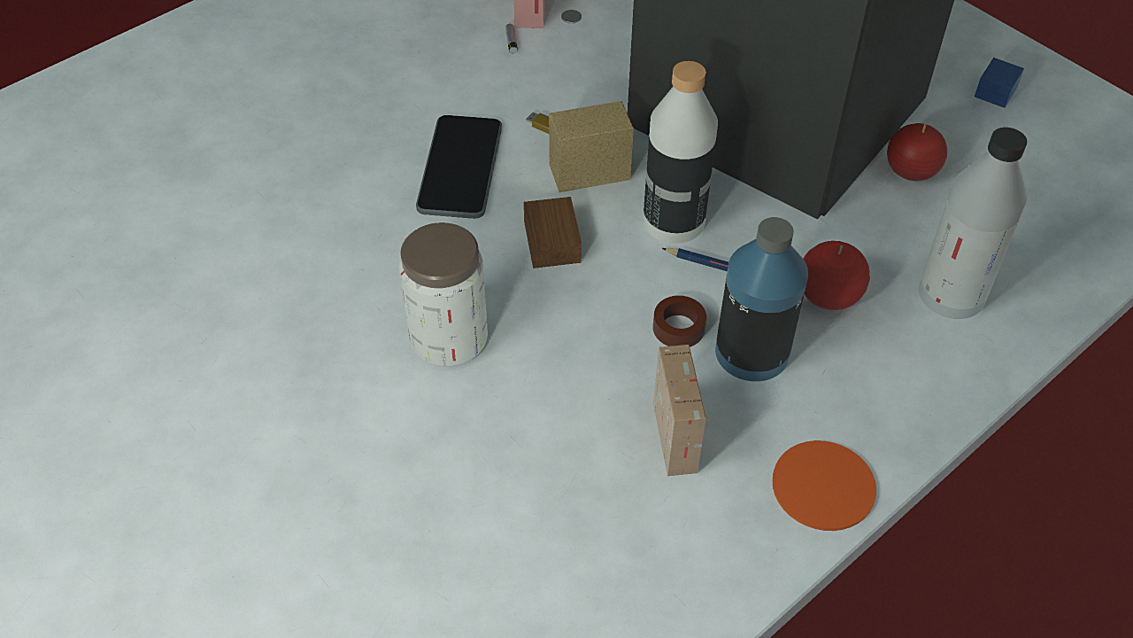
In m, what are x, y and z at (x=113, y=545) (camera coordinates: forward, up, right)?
(1.056, -0.190, -0.380)

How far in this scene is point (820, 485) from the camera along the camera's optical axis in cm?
109.3

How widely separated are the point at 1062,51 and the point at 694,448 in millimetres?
2128

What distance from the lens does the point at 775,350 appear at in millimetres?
1137

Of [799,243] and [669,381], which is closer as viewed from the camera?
[669,381]

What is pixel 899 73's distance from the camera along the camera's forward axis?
4.207 feet

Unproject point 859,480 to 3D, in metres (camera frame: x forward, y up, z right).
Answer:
(1.096, -0.141, 0.256)

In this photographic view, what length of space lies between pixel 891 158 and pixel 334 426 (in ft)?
2.094

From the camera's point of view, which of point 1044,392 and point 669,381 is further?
point 1044,392

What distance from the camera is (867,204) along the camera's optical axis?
1317mm

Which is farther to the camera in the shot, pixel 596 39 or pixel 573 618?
pixel 596 39

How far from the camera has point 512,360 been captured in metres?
1.183

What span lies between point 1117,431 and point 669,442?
139.0 cm

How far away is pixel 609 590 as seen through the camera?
103.2cm

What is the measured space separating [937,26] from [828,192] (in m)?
0.219

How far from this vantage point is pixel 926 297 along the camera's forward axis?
122.3cm

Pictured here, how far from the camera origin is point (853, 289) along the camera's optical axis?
1.184 metres
